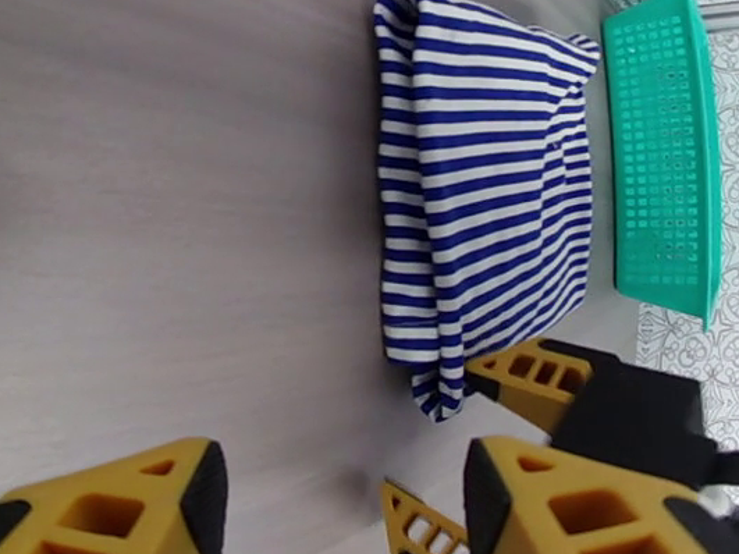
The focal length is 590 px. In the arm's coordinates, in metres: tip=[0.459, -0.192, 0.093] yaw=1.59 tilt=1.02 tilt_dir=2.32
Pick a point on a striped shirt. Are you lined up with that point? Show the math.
Striped shirt: at (483, 151)
Where the gripper would land if lowered vertically: (100, 397)
Offset right in the picture ≈ 0.160 m
Offset up in the picture ≈ 0.087 m
Picture right, in the arm's axes = (cos(yaw), sin(yaw)) = (cos(1.59), sin(1.59)) = (-0.019, 1.000)
Picture up, in the arm's axes = (-sin(yaw), cos(yaw)) = (-1.000, -0.019)
Move = offset right × picture right + offset up × picture up = 0.160 × (-0.019, 1.000) + 0.087 × (-1.000, -0.019) = (-0.090, 0.158) m
Target = tip + move = (0.459, -0.192) + (-0.090, 0.158) = (0.369, -0.034) m
Length of the move = √((-0.090)² + 0.158²) = 0.182 m
Lined up (within 0.02 m)? 0.182 ≥ 0.02, so no
